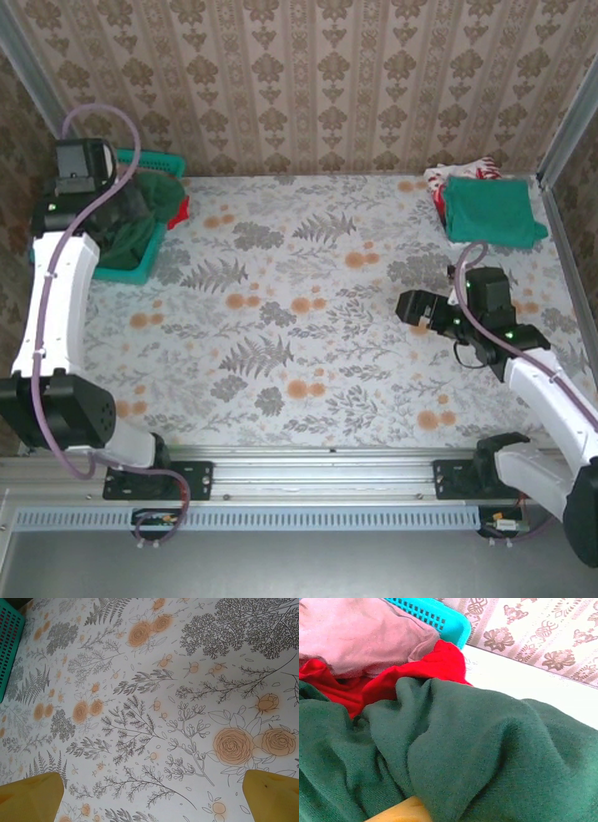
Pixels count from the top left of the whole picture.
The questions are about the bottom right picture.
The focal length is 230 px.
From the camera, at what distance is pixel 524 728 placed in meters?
0.07

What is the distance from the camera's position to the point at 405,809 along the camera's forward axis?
0.07 meters

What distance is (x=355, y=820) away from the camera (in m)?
0.10

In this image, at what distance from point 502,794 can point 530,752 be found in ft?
0.05

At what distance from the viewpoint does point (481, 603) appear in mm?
435

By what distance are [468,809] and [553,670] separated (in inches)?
21.50

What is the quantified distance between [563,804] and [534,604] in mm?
425

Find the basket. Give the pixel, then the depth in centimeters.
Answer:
(445, 620), 40.1 centimeters

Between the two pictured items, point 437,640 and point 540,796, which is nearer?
point 540,796

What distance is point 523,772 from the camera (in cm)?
6.8

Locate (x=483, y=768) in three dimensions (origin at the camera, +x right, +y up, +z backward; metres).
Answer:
(0.010, -0.018, -0.069)

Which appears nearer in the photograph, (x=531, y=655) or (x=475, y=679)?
(x=475, y=679)

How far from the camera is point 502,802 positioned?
67 mm

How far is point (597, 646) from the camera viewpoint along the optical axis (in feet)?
1.52

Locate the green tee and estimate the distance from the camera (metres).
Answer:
(492,754), 0.071 metres

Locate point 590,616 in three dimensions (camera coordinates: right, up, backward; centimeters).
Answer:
(24.4, 16.1, -41.2)

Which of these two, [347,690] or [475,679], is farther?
[475,679]

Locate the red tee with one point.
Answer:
(422, 667)

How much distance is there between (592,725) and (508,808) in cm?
51.5

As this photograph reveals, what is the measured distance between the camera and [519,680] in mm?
500
